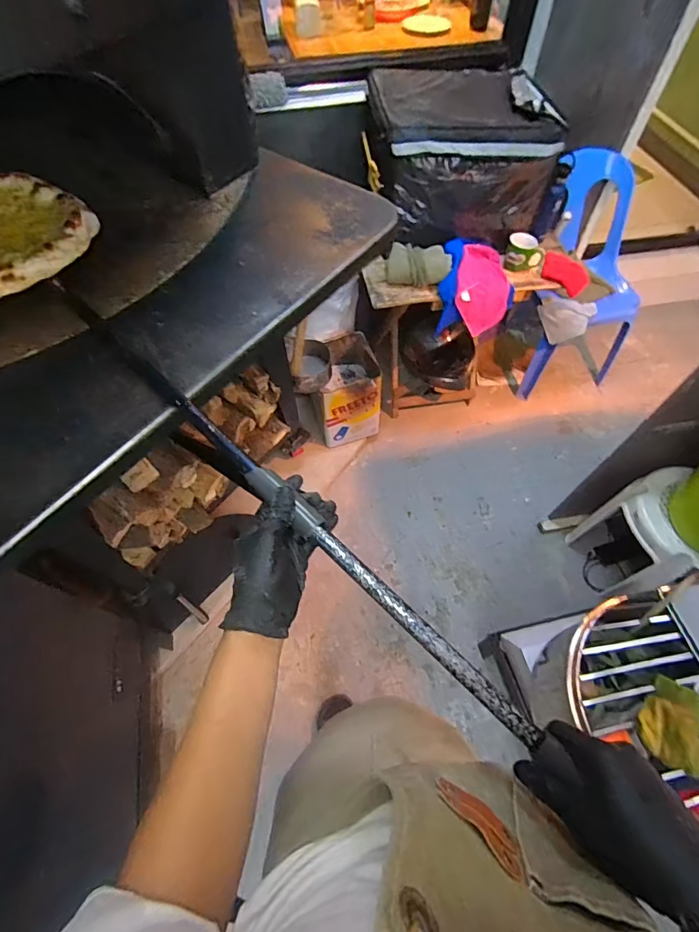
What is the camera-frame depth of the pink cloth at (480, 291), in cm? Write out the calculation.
Edge pixels: (485, 245), (475, 338)
Actual span across the view ≈ 30.4 cm
Span in pixels = √((485 − 475)² + (338 − 245)²) = 94 px
Focal length ≈ 440 px
Distance from the camera = focal length × actual span ÷ span in pixels = 440 × 30.4 ÷ 94 = 142.3 cm
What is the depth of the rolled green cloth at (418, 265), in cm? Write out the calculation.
Edge pixels: (384, 263), (451, 267)
Actual span across the view ≈ 20.1 cm
Span in pixels = √((451 − 384)² + (267 − 263)²) = 67 px
Distance from the camera = focal length × actual span ÷ span in pixels = 440 × 20.1 ÷ 67 = 132.0 cm
